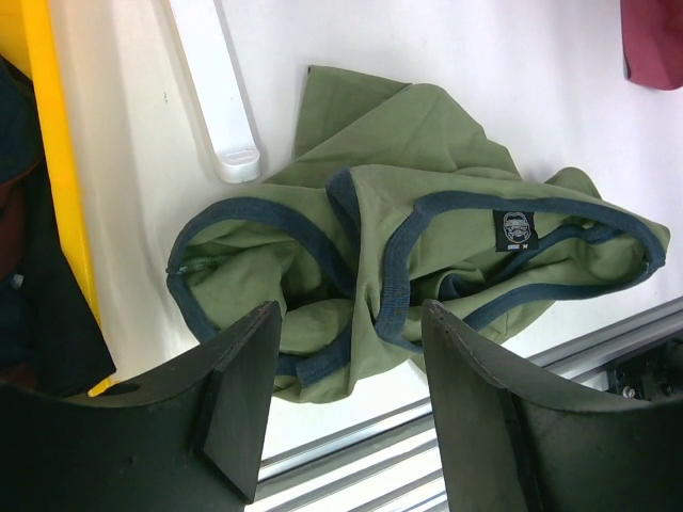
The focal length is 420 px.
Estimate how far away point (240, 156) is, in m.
0.28
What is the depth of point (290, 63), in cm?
31.6
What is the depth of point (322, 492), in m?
0.34
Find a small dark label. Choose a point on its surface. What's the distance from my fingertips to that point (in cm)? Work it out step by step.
Where the fingertips would meet: pixel (349, 310), depth ≈ 14.9 cm
Small dark label: pixel (515, 229), depth ≈ 32.9 cm
Ahead = object depth − fingertip depth = 32.9 − 14.9 = 18.0 cm
Right of the fingertips ≈ 13.3 cm
Down from the fingertips ≈ -4.0 cm
Distance = √(ahead² + right² + down²) = √(18.0² + 13.3² + (-4.0)²) = 22.7 cm
